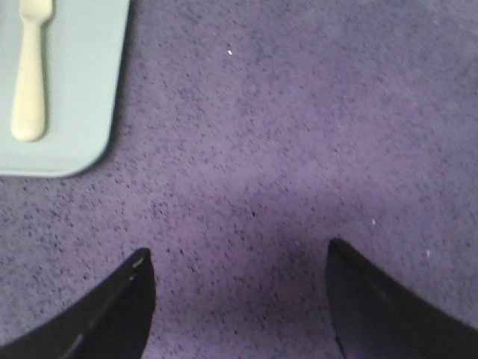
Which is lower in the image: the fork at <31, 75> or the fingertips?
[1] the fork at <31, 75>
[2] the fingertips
2
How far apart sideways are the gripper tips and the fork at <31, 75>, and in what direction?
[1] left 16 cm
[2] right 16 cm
1
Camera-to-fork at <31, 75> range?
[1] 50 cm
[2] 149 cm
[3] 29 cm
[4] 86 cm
3
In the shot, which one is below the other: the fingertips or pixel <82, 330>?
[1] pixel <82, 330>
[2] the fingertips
1
